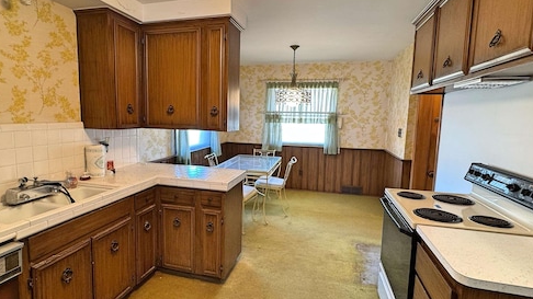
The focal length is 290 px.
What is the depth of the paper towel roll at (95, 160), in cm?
244.5
